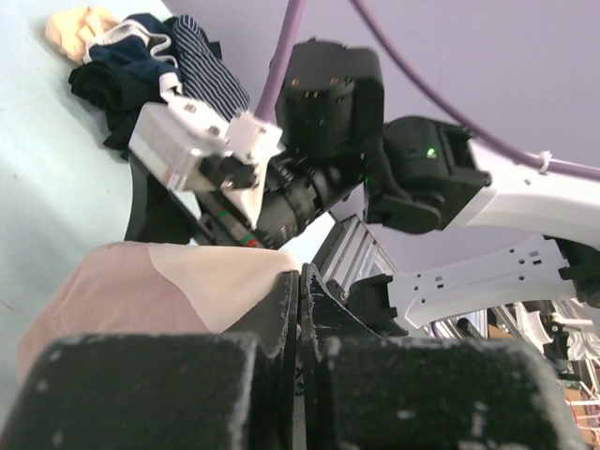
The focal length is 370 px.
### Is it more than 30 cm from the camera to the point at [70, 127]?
yes

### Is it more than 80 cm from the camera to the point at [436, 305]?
no

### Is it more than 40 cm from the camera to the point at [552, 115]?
yes

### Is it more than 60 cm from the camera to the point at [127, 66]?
no

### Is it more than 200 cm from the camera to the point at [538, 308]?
no

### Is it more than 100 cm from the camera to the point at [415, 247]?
no

